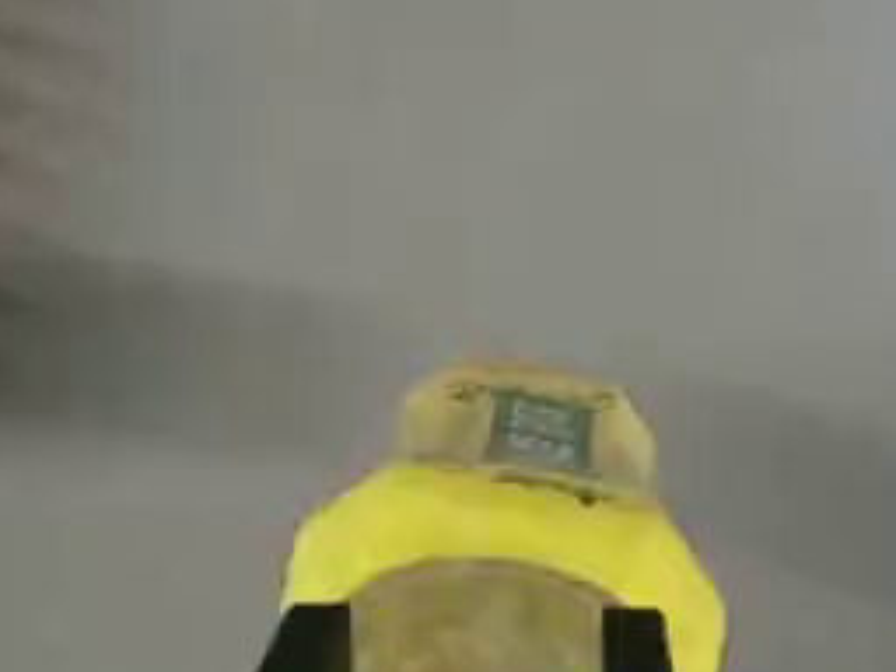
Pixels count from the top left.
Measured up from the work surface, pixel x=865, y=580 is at 0 millimetres.
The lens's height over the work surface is 509 millimetres.
